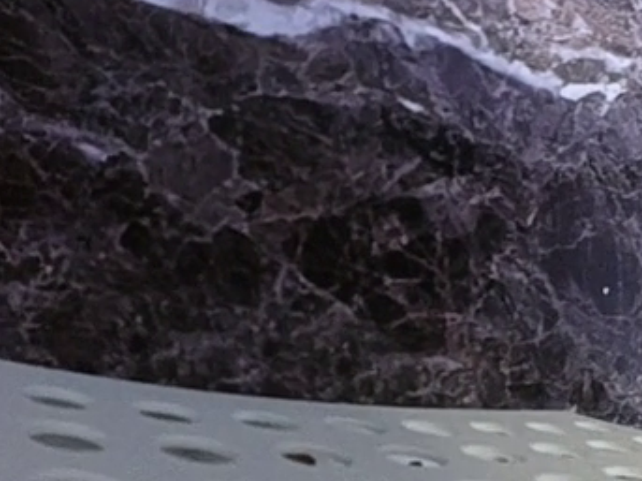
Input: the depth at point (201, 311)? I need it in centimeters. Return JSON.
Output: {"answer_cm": 10.9}
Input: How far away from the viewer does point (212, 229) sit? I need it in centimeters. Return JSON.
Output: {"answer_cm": 10.9}
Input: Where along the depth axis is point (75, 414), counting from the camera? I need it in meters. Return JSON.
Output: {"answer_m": 0.073}
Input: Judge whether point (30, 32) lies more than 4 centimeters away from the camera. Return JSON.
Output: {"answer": true}
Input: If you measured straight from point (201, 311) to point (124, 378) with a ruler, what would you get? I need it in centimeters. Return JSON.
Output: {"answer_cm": 1.8}
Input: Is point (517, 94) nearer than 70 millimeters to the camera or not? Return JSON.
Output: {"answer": false}
